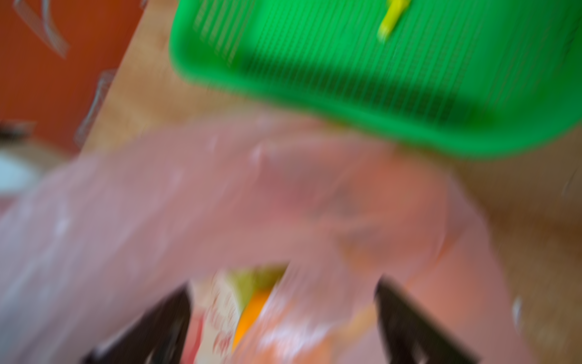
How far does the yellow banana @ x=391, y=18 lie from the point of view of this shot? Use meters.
0.233 metres
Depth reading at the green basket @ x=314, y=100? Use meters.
0.171 metres
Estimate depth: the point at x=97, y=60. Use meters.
0.462 metres
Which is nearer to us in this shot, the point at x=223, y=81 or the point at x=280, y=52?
the point at x=223, y=81
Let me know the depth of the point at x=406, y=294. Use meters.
0.167 metres
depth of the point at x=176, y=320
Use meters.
0.082 metres
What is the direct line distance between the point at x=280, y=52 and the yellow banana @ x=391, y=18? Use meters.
0.146 metres
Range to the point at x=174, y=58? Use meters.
0.248 metres
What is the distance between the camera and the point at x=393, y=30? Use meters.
0.248 metres
